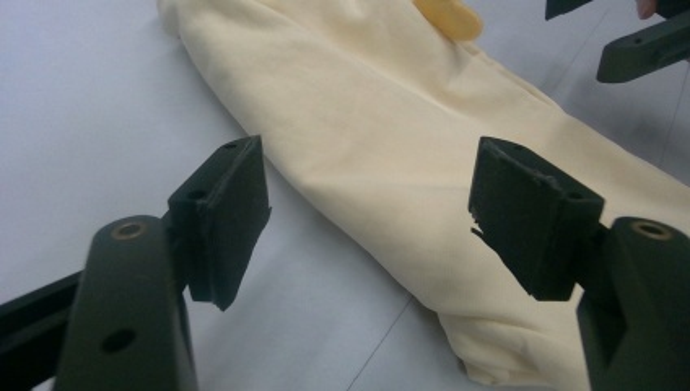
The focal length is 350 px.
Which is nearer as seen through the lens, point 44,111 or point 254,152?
point 254,152

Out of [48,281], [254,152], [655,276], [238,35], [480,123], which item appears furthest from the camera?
[480,123]

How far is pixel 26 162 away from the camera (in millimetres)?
143

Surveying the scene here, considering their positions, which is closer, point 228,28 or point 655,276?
point 655,276

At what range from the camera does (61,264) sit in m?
0.13

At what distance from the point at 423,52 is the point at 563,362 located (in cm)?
15.9

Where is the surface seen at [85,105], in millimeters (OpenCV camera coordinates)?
(-120, -42, 162)

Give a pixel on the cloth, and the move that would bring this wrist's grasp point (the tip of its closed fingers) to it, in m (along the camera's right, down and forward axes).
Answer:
(391, 114), offset (0.018, -0.034, 0.063)

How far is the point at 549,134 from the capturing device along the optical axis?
204 mm

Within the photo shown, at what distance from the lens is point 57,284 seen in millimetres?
67

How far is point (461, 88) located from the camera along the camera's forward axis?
20.3 cm

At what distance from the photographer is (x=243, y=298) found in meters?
0.14

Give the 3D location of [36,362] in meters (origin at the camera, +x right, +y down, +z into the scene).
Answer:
(-0.054, 0.029, 0.062)

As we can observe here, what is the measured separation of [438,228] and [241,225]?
0.252ft

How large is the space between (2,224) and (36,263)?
0.069ft

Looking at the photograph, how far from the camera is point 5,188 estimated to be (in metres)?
0.14

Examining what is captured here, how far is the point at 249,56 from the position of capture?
148 millimetres

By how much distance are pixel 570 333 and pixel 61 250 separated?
187mm
